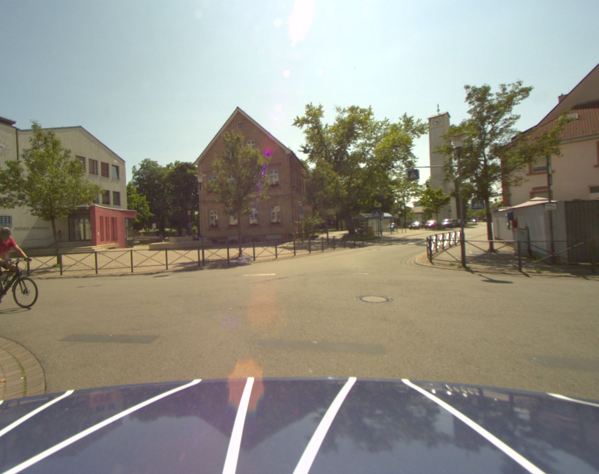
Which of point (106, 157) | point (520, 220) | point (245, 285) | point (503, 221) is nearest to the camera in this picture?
point (245, 285)

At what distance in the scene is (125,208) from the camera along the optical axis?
35132 mm

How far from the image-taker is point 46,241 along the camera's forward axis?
24.7 m

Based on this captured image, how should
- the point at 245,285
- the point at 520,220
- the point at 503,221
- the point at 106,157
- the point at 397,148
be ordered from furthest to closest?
the point at 397,148 → the point at 106,157 → the point at 503,221 → the point at 520,220 → the point at 245,285

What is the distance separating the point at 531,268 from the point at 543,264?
41.5 inches

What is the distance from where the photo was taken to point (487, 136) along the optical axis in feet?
51.3

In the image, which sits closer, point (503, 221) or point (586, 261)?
point (586, 261)

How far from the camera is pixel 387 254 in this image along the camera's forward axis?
1808cm

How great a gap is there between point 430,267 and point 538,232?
143 inches

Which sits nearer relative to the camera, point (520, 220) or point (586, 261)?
point (586, 261)

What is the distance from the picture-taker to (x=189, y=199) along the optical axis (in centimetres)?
4801

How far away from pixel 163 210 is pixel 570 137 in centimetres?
4823

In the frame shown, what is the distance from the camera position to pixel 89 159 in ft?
97.9

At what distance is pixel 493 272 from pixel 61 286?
15047 mm

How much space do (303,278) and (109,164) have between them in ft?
111

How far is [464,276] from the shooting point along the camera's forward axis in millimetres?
10884

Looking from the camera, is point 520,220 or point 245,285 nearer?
point 245,285

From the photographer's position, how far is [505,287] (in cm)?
857

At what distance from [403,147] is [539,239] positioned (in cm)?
2165

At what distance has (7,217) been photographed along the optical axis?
21.2 metres

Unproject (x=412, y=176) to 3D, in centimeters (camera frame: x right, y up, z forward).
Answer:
(887, 499, 2633)

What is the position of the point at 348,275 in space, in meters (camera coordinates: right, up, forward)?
(1.52, -1.28, 10.60)

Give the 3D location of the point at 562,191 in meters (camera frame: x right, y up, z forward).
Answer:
(19.42, 3.52, 26.34)
